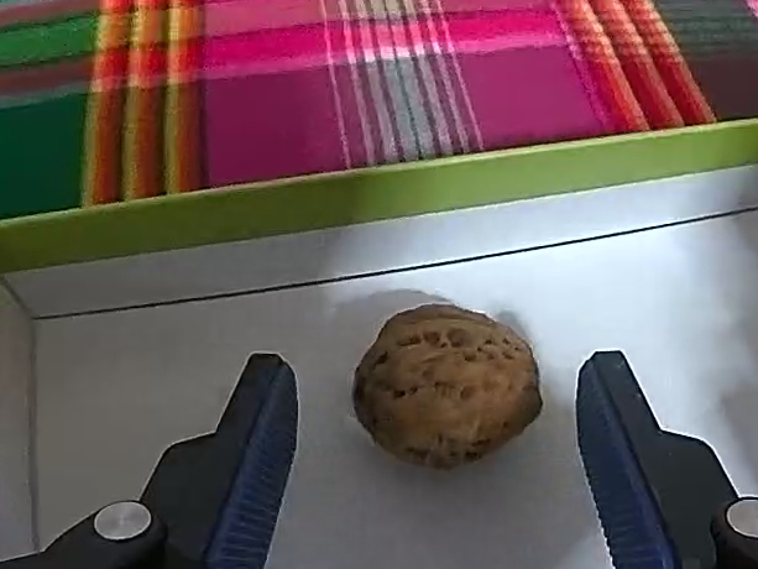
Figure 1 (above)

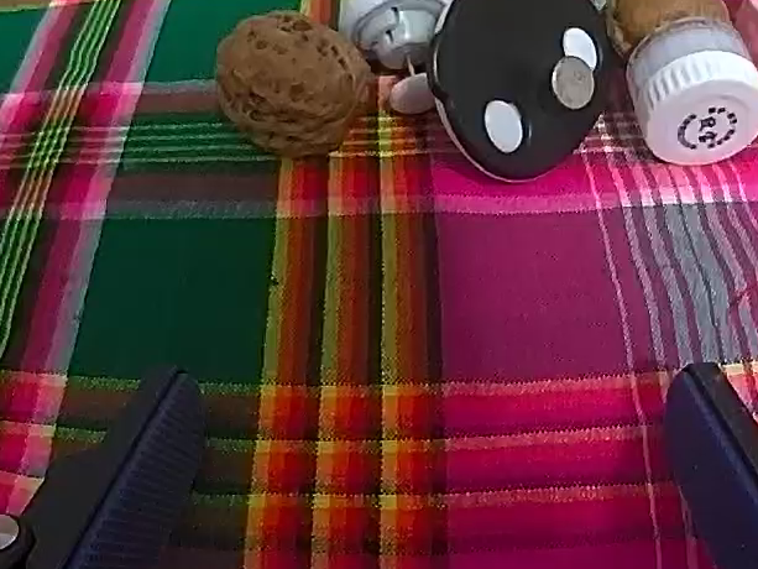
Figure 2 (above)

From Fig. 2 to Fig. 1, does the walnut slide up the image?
no
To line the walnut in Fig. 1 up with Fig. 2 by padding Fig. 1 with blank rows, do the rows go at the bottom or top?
bottom
